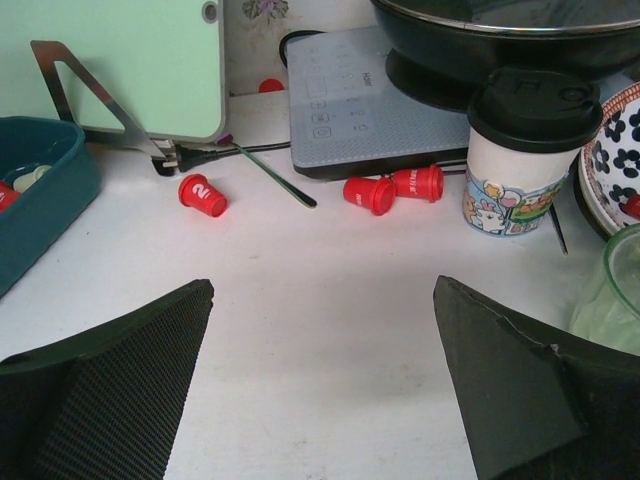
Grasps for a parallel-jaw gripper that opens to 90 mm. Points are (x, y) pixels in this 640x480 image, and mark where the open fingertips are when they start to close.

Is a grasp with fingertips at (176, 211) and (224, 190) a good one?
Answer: Yes

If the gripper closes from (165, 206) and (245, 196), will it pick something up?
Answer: Yes

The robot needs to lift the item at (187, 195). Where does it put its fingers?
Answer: [[186, 216], [225, 189]]

